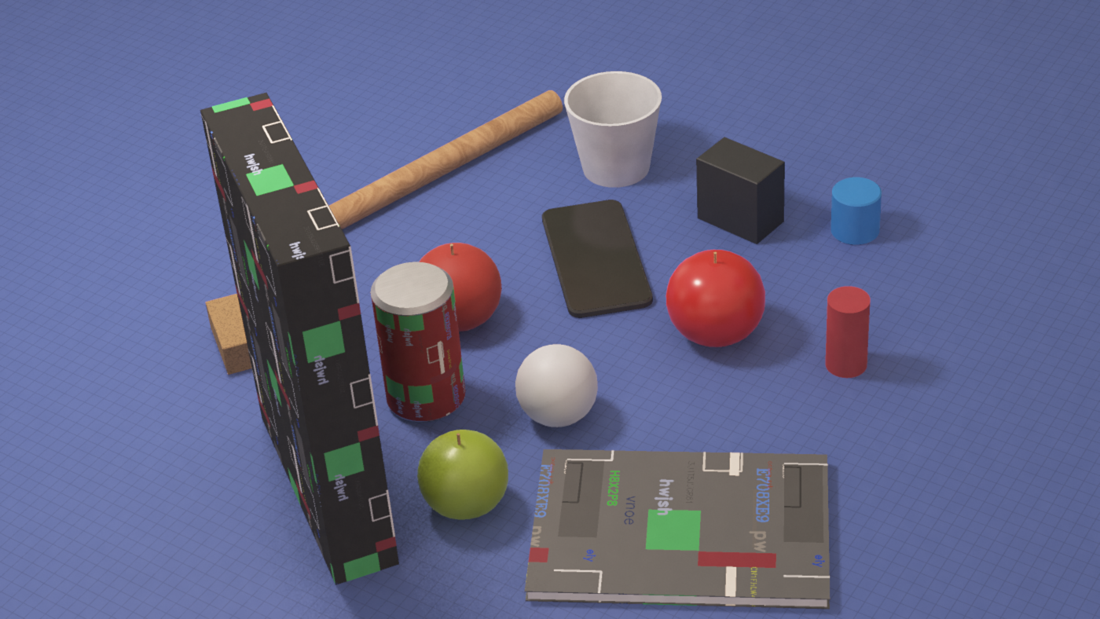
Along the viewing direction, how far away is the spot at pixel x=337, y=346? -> 1.44m
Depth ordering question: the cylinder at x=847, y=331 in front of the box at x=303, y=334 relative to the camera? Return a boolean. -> False
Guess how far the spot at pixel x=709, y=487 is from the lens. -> 1.62m
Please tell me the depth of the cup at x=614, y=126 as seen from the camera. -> 1.89m
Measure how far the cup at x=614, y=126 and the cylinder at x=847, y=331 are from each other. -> 0.33m
